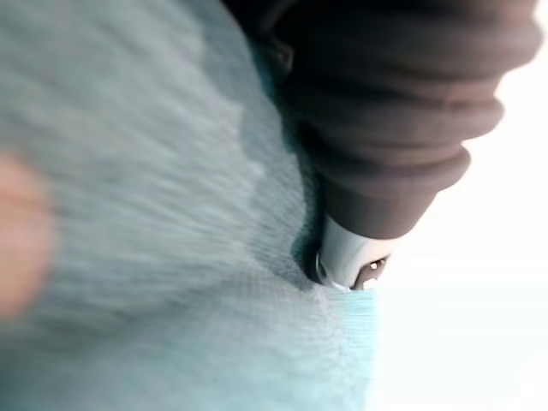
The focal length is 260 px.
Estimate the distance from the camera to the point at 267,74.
11.0 centimetres.
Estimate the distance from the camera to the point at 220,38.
9.4 centimetres.
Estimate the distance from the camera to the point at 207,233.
7.4 centimetres.
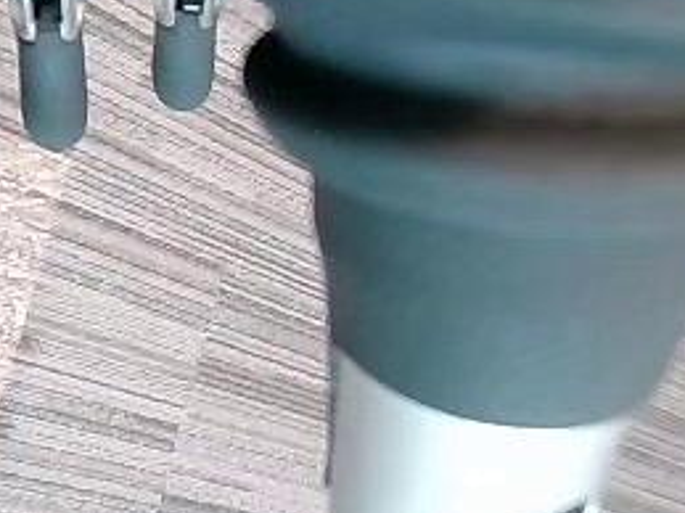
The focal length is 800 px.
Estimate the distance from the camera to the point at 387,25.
6.2 centimetres.
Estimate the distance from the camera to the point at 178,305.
67.5 centimetres.
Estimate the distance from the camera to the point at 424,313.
8.1 centimetres.
